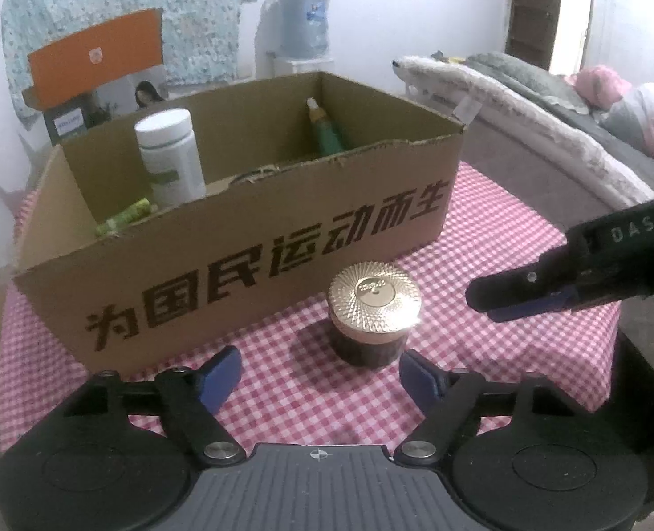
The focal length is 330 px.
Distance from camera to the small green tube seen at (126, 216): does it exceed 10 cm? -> yes
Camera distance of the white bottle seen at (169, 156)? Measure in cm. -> I'd say 24.8 cm.
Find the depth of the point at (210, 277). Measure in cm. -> The point at (210, 277) sits about 17.7 cm away.
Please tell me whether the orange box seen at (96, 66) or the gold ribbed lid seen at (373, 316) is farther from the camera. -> I'd go with the orange box.
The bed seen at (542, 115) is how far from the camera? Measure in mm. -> It's 478 mm away.
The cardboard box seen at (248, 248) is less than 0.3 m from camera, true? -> yes
